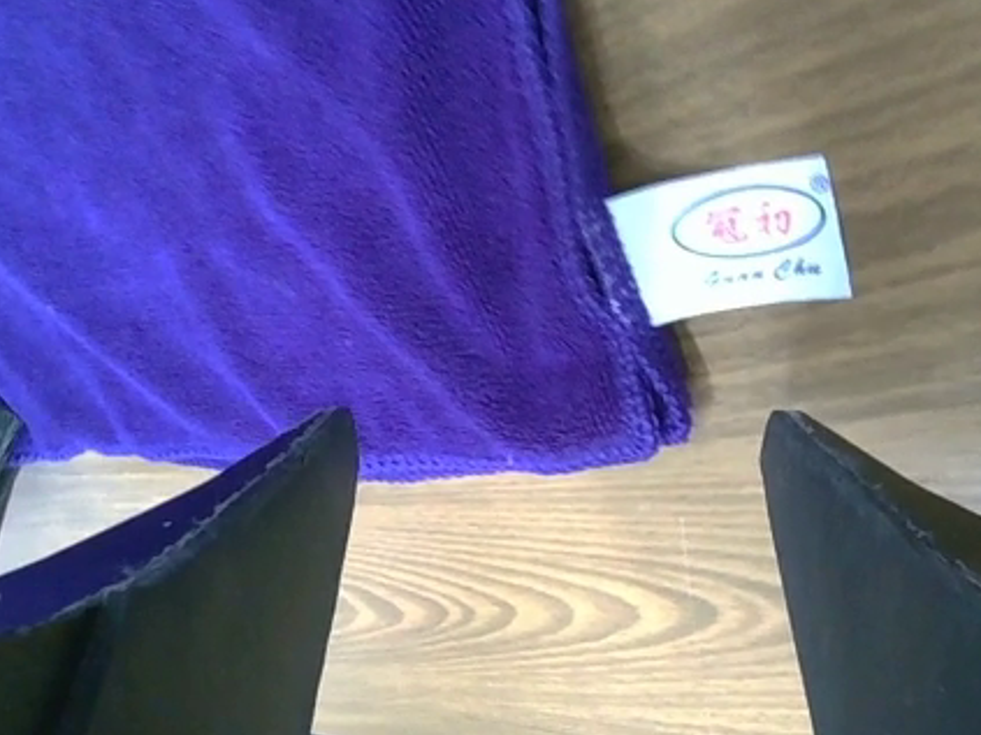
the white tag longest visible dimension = 40 millimetres
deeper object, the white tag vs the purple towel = The purple towel
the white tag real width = 25 millimetres
